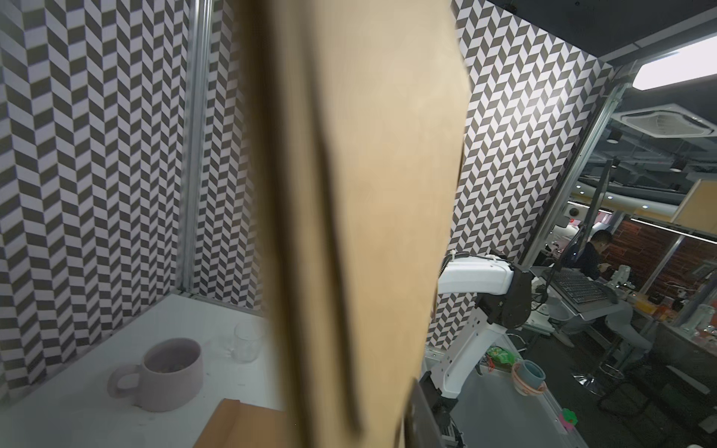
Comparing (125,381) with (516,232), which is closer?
(125,381)

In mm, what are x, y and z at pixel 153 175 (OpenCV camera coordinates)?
(-527, -142, 580)

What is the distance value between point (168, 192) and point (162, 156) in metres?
0.089

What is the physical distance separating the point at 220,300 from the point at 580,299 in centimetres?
107.1

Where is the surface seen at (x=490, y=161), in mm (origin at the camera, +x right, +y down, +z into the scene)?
(311, -211, 708)

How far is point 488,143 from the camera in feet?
2.273

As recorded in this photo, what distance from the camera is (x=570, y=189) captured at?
2.365ft

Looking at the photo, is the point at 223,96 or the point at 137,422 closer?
the point at 137,422

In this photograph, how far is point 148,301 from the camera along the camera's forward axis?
66.7 centimetres

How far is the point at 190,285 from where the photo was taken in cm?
77.4

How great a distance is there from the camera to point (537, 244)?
0.777m

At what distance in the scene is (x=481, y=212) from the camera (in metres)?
0.758

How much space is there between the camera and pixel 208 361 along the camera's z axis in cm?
58.1

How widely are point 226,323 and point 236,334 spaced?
10.9 cm

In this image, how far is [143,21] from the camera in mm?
471

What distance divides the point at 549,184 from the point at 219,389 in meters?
0.982

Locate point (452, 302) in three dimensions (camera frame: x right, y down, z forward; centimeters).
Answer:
(24.7, 19.8, 85.7)

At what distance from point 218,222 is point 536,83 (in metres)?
0.945

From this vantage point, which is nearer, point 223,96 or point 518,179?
point 223,96

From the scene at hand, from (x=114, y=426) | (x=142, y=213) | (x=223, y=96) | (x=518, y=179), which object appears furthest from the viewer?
(x=518, y=179)

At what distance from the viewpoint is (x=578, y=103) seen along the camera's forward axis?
66.9 centimetres

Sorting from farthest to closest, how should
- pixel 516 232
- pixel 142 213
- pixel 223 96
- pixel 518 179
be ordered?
pixel 516 232, pixel 518 179, pixel 223 96, pixel 142 213

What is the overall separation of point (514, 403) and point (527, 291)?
1.782ft
